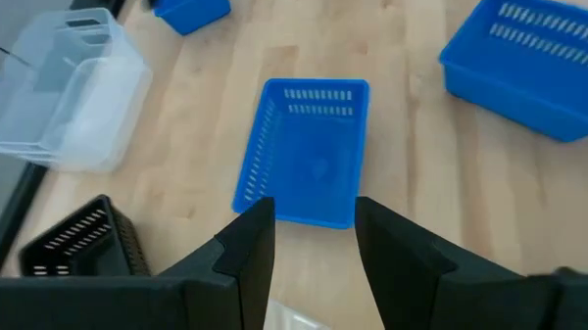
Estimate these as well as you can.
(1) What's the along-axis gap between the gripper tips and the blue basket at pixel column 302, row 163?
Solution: 9.4 inches
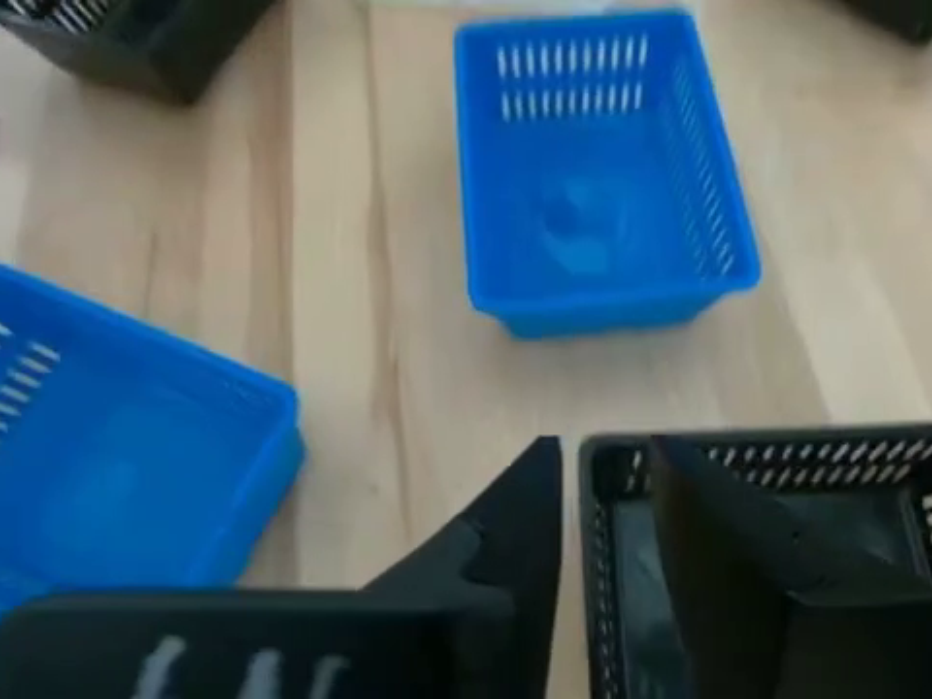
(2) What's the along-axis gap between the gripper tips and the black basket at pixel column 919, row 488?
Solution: 4.9 inches
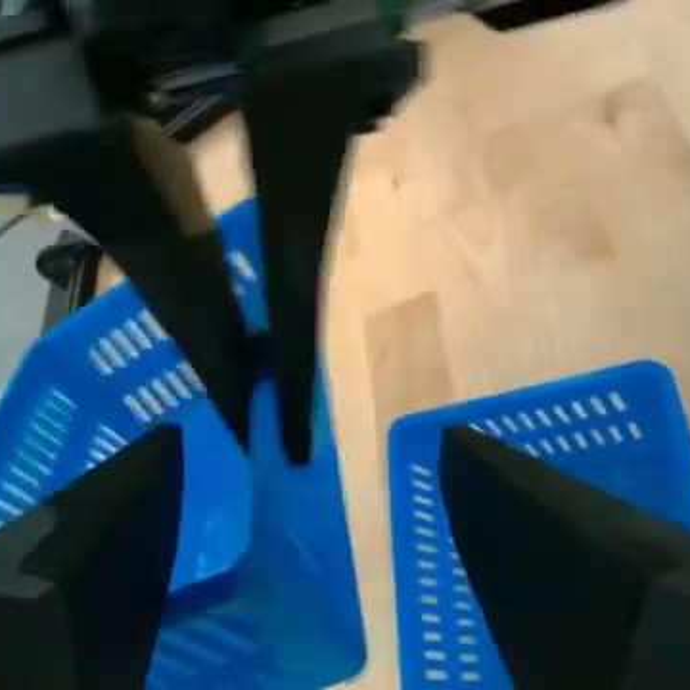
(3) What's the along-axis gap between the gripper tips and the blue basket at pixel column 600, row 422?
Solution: 5.1 inches
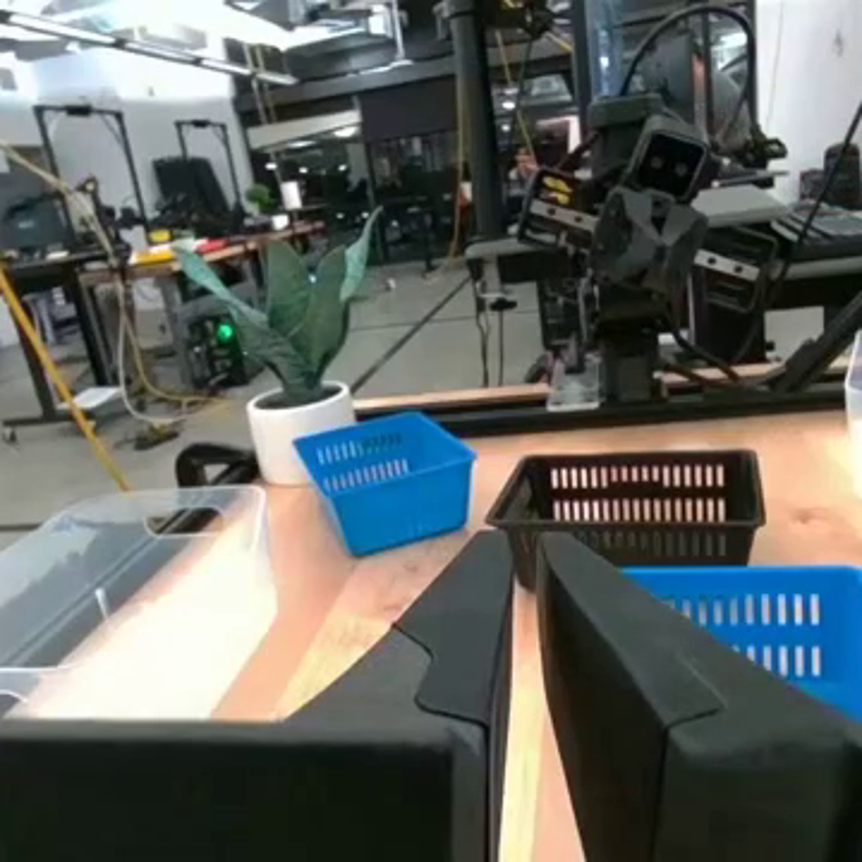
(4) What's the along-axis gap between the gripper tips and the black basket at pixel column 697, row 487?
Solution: 14.7 inches
